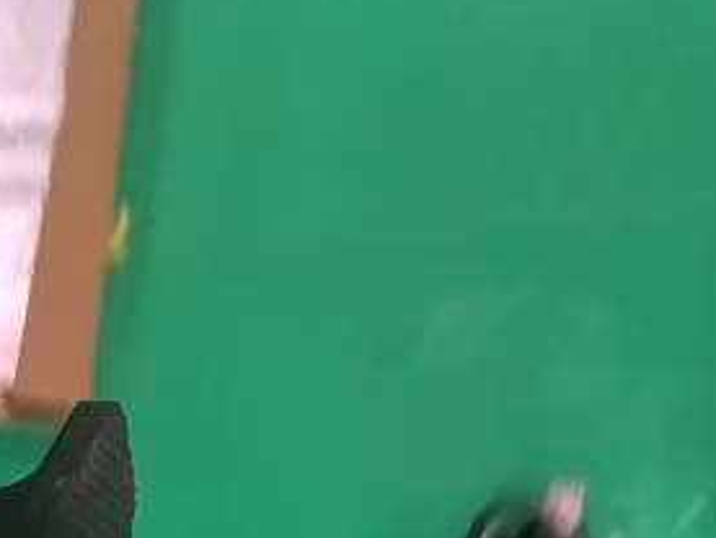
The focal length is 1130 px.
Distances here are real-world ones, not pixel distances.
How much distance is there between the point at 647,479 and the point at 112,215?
0.219m

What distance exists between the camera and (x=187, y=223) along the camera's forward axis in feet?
1.391

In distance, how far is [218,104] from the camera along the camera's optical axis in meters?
0.432

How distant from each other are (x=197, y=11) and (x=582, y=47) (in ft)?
0.486

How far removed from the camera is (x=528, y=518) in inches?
14.31

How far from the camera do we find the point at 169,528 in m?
0.398

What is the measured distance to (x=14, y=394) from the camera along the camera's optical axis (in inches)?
15.45

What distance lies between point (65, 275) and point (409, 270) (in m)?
0.123

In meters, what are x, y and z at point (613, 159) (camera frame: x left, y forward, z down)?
(-0.088, 0.386, -0.037)

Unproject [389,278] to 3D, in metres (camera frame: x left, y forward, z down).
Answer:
(-0.011, 0.398, 0.004)

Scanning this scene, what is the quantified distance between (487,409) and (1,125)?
225mm

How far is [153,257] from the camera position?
42.5 cm

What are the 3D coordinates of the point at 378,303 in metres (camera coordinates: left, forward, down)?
(-0.008, 0.396, 0.013)

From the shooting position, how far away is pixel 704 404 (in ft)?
1.175

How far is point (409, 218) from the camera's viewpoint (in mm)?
401

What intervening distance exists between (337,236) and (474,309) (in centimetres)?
5.7

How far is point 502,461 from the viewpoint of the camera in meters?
0.371

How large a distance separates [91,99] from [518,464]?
204 mm
